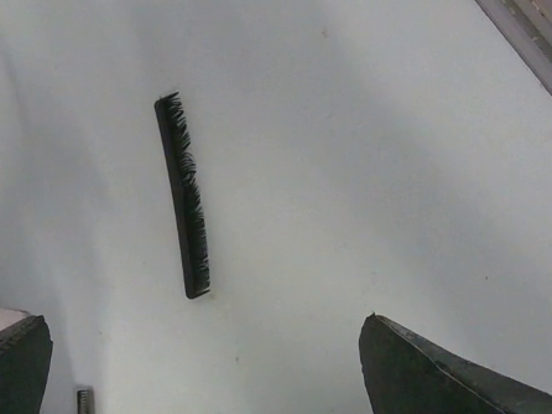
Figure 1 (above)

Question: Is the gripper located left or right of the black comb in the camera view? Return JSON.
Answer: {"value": "right"}

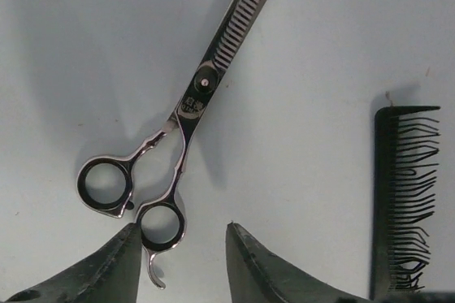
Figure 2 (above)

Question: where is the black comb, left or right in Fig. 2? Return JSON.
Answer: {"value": "right"}

